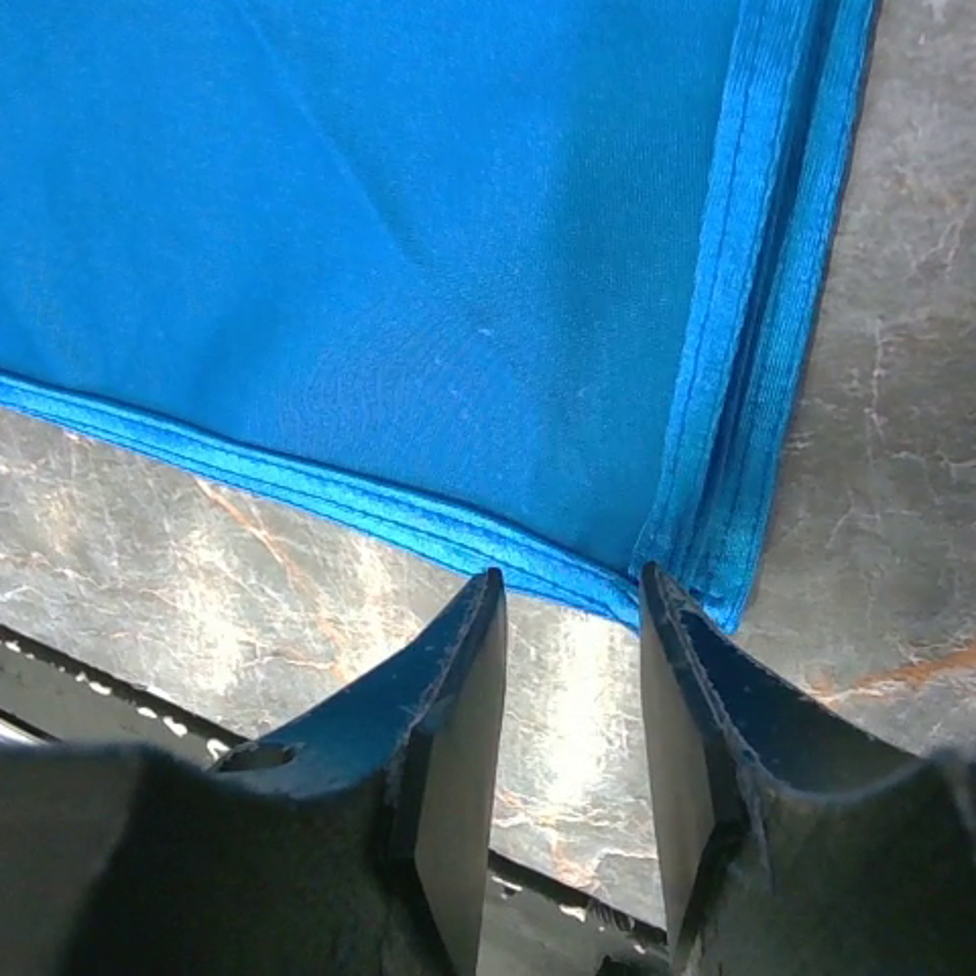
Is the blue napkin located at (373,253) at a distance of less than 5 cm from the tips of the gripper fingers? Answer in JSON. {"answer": false}
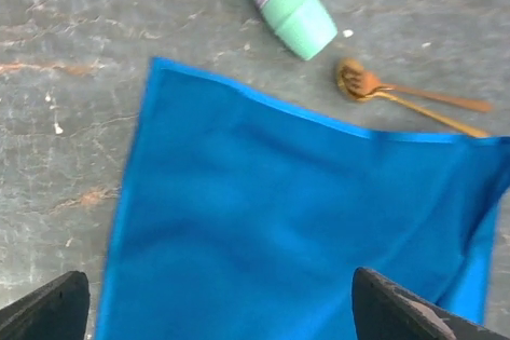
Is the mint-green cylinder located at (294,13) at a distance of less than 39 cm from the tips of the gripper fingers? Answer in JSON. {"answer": true}
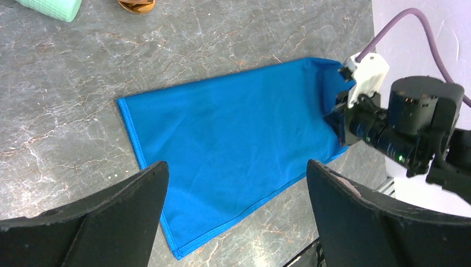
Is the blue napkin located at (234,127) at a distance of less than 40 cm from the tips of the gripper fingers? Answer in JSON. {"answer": true}
